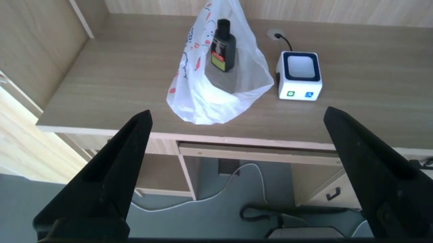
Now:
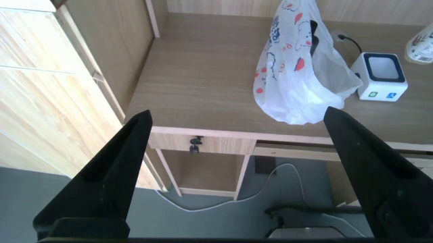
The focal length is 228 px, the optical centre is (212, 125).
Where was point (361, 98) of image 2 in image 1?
[281, 97]
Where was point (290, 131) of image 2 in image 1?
[201, 131]
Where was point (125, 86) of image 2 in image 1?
[46, 87]
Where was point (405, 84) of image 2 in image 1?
[320, 82]
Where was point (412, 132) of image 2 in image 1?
[325, 131]
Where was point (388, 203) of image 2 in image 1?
on the gripper
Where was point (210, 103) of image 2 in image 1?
[128, 104]
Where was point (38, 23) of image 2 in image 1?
out of view
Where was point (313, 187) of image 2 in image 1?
[275, 187]
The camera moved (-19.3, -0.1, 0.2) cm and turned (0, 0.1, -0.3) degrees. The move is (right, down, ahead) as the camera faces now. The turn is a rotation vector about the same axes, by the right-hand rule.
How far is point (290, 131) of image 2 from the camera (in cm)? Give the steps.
Same point in image 1: (201, 131)
Lens distortion: small
Corrected for the turn = (201, 131) rotated by (0, -0.1, 0.3) degrees = (201, 131)
Disparity in x = 201 - 290 = -89 px
Pixels from centre = 201 - 212 = -11 px
Depth = (focal length * move right - pixels from centre * move ahead) / disparity = (228 * (-19.3) - (-11) * 0.2) / (-89) = (-4400.4 - (-2.2)) / (-89) = -4398.2 / (-89) = 49.4 cm
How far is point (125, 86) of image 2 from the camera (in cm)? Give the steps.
Same point in image 1: (46, 87)
Lens distortion: small
Corrected for the turn = (46, 87) rotated by (0, -0.1, 0.3) degrees = (46, 86)
Disparity in x = 46 - 125 = -79 px
Pixels from centre = 46 - 212 = -166 px
Depth = (focal length * move right - pixels from centre * move ahead) / disparity = (228 * (-19.3) - (-166) * 0.2) / (-79) = (-4400.4 - (-33.2)) / (-79) = -4367.2 / (-79) = 55.3 cm
